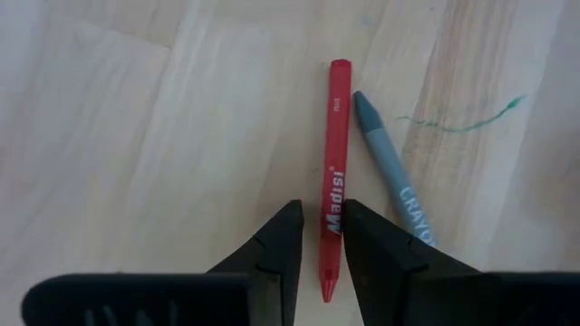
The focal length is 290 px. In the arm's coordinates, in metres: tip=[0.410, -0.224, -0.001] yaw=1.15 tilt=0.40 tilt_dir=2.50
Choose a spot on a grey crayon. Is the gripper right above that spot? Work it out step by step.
Grey crayon: pixel (390, 172)
Going straight down, the gripper lands at: (319, 217)
Offset right in the image ≈ 0.024 m
Offset up in the image ≈ 0.016 m
Image right, in the arm's axes = (cos(yaw), sin(yaw)) = (cos(1.15), sin(1.15)) = (0.408, 0.913)
Image up, in the arm's axes = (-sin(yaw), cos(yaw)) = (-0.913, 0.408)
Move = offset right × image right + offset up × image up = 0.024 × (0.408, 0.913) + 0.016 × (-0.913, 0.408) = (-0.005, 0.028) m
Target = tip + move = (0.410, -0.224) + (-0.005, 0.028) = (0.405, -0.196) m
Distance to move = √((-0.005)² + 0.028²) = 0.028 m
Lined up (within 0.02 m)? 0.028 ≥ 0.02, so no
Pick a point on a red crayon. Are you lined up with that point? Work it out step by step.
Red crayon: pixel (337, 136)
Going straight down, the gripper lands at: (319, 217)
Offset right in the image ≈ 0.005 m
Offset up in the image ≈ 0.028 m
Image right, in the arm's axes = (cos(yaw), sin(yaw)) = (cos(1.15), sin(1.15)) = (0.408, 0.913)
Image up, in the arm's axes = (-sin(yaw), cos(yaw)) = (-0.913, 0.408)
Move = offset right × image right + offset up × image up = 0.005 × (0.408, 0.913) + 0.028 × (-0.913, 0.408) = (-0.024, 0.016) m
Target = tip + move = (0.410, -0.224) + (-0.024, 0.016) = (0.386, -0.208) m
Distance to move = √((-0.024)² + 0.016²) = 0.029 m
Lined up (within 0.02 m)? 0.029 ≥ 0.02, so no
